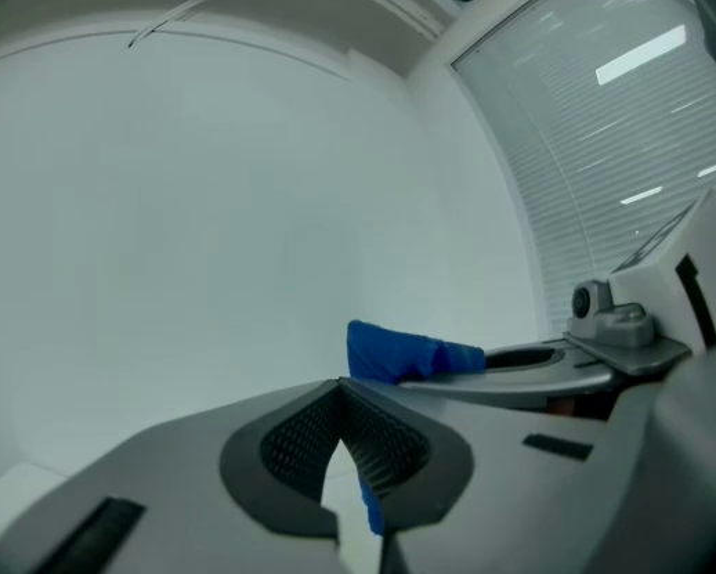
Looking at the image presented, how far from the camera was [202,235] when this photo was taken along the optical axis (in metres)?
0.324

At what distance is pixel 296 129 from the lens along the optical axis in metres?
0.467

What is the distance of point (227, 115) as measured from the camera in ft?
1.193

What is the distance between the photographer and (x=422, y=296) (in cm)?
61.6

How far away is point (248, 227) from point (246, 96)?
41.2cm

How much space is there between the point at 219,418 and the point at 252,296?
0.345 m

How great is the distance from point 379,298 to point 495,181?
0.548 metres

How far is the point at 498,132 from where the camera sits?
566 mm

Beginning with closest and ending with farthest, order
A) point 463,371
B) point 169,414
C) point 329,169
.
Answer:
point 463,371 < point 169,414 < point 329,169

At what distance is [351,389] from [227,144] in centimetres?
54.2

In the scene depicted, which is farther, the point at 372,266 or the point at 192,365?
the point at 372,266

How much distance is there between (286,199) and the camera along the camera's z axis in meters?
0.428

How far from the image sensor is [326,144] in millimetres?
513

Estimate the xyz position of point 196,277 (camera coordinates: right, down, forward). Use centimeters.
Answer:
(-28.7, -1.5, 31.3)

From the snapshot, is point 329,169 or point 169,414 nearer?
point 169,414

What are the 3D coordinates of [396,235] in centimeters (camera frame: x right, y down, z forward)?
(11.2, -14.8, 59.4)

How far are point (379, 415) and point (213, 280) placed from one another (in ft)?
1.234

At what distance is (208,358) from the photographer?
0.307 metres

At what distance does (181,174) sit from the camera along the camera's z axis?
0.304 metres

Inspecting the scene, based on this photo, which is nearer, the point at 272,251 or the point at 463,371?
the point at 463,371

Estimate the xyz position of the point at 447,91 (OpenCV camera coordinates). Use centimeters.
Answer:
(42.6, -88.1, 69.9)

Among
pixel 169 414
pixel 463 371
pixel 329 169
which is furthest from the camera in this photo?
pixel 329 169

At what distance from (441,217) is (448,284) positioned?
0.257 meters
